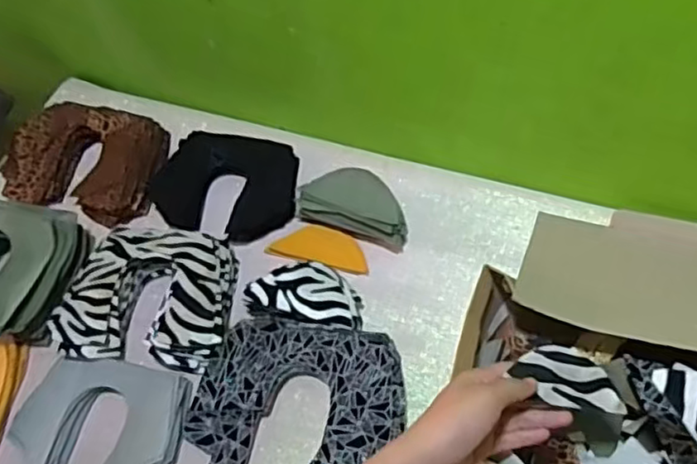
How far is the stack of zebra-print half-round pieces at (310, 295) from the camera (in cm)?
66.2
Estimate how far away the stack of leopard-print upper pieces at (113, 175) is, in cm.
75.7
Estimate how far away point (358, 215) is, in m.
0.685
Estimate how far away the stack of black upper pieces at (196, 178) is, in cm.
74.8
